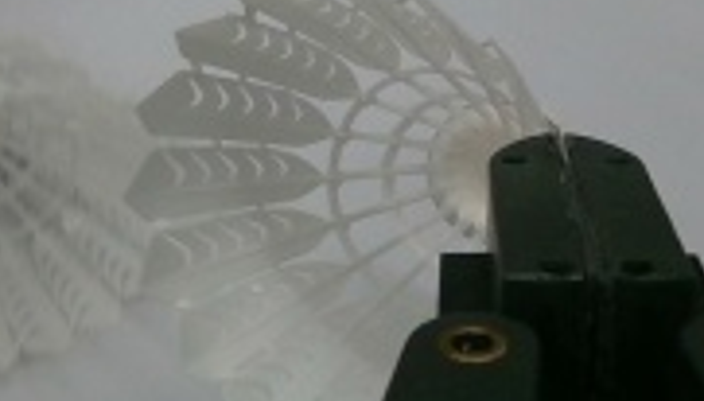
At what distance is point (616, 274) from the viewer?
0.258 feet

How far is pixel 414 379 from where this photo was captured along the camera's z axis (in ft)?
0.227

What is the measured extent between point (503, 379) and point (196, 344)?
141 millimetres

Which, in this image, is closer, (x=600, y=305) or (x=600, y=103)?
(x=600, y=305)

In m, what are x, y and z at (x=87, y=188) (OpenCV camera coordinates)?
(-0.066, -0.003, 0.228)

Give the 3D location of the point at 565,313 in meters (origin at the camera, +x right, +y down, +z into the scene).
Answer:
(0.021, 0.011, 0.080)

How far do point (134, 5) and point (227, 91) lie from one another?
0.420ft

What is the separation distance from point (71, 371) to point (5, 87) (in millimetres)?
76

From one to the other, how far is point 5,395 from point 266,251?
0.209ft

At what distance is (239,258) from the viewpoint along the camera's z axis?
19.6 centimetres

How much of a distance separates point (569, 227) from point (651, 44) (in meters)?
0.215

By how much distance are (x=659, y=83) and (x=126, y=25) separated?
0.176 m

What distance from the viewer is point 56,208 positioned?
227 millimetres

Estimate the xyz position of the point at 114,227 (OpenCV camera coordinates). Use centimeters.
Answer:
(-5.8, 0.6, 22.3)

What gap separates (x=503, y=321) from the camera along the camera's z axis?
0.075 m

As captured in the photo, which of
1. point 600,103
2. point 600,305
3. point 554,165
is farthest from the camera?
point 600,103

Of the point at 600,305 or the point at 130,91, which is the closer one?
the point at 600,305

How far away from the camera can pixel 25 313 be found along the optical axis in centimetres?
21.2

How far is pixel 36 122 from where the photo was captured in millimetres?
232

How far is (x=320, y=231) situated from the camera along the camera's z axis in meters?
0.192

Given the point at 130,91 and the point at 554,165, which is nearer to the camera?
the point at 554,165

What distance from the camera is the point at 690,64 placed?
272 mm

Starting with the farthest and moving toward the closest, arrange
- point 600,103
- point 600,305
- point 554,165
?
1. point 600,103
2. point 554,165
3. point 600,305
